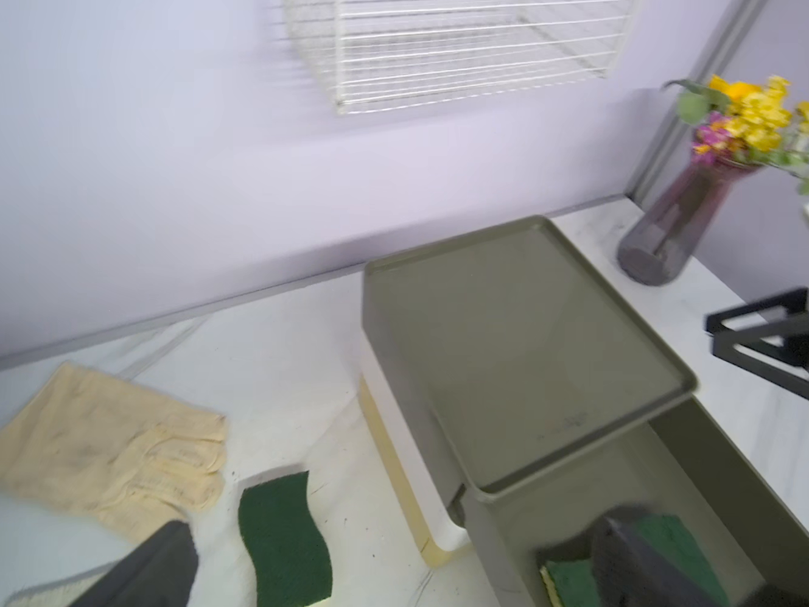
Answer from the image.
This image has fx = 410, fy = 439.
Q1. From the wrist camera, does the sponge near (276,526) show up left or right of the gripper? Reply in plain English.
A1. Confirmed: left.

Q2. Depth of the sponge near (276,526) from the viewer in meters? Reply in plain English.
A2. I'd say 0.398 m.

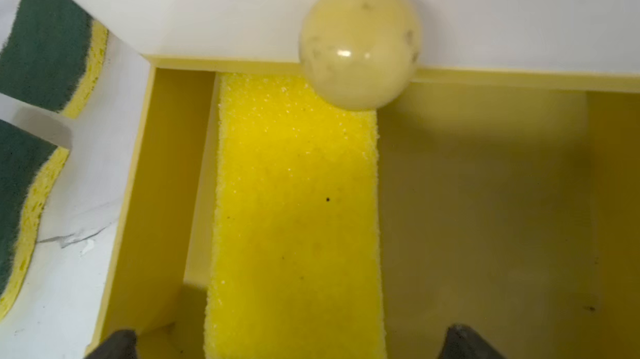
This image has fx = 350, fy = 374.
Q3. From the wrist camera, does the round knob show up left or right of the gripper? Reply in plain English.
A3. Confirmed: right.

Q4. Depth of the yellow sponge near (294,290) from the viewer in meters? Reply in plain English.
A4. I'd say 0.138 m.

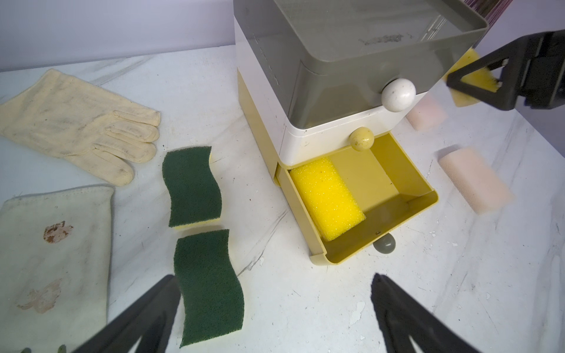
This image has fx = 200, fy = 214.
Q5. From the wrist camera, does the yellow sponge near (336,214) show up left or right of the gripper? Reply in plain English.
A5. Confirmed: right.

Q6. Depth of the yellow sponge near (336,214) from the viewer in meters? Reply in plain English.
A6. I'd say 0.297 m.

